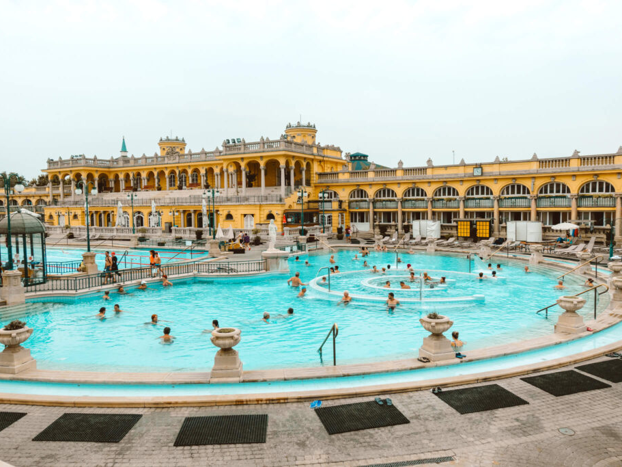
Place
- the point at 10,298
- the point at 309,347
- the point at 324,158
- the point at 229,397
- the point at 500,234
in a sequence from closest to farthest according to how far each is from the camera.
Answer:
the point at 229,397, the point at 309,347, the point at 10,298, the point at 500,234, the point at 324,158

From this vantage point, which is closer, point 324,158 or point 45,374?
point 45,374

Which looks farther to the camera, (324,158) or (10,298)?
(324,158)

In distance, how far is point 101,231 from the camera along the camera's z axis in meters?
53.3

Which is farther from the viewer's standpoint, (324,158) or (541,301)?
(324,158)

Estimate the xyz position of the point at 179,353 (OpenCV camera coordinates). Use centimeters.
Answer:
(-412, 377, 1378)

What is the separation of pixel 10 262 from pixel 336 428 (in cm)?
1874

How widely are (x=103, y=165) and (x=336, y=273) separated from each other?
59.0 metres

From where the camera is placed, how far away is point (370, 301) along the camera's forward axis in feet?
65.1

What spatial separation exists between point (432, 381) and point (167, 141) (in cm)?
7812

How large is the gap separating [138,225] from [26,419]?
186 ft

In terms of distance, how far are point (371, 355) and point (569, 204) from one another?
34.5 metres

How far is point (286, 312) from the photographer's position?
18730mm

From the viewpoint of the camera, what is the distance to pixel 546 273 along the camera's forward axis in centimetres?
2690

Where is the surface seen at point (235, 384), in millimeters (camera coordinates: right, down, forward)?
(-1696, 3374, 9822)

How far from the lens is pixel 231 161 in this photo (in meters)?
54.8

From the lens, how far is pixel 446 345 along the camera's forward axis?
11.0m

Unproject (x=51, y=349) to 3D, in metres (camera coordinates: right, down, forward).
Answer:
(-8.36, 3.72, 14.12)

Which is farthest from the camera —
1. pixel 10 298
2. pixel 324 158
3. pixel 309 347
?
pixel 324 158

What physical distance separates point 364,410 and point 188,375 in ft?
13.9

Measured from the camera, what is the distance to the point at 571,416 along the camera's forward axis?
8160mm

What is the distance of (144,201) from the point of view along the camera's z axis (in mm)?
59379

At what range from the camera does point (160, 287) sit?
23780mm
